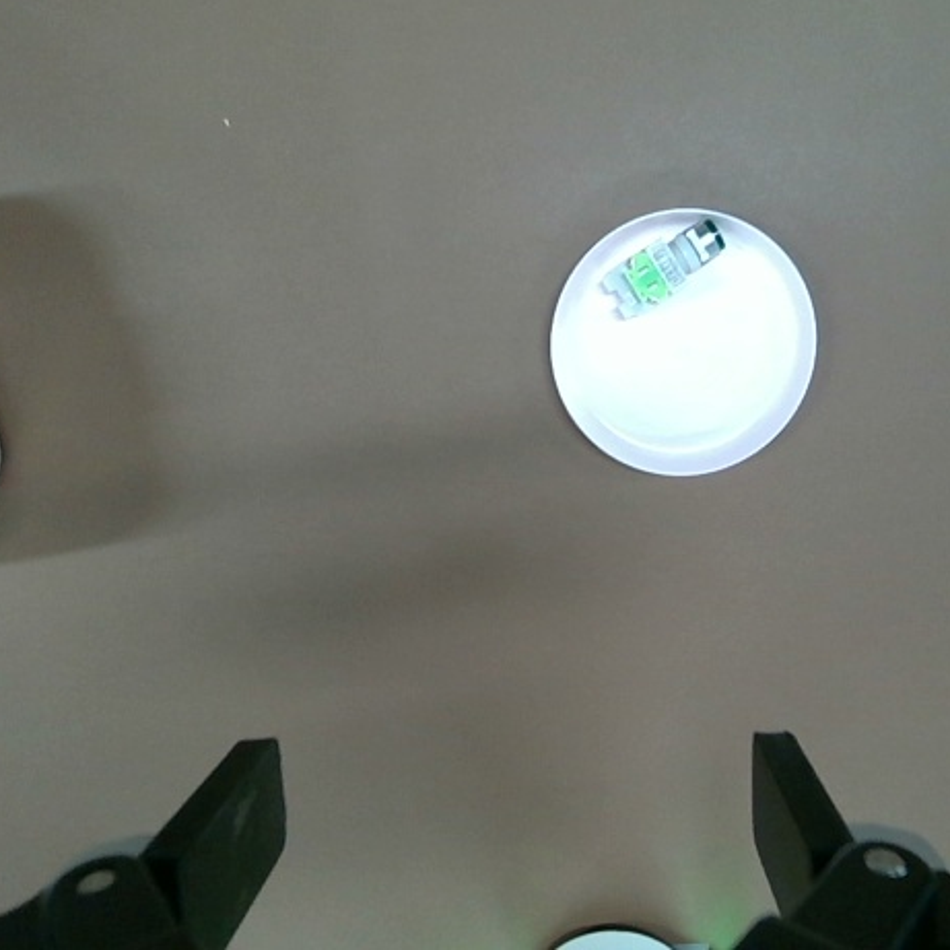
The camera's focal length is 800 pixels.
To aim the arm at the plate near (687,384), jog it 3.9 inches right and 2.6 inches up.
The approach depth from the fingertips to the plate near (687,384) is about 16.7 inches.
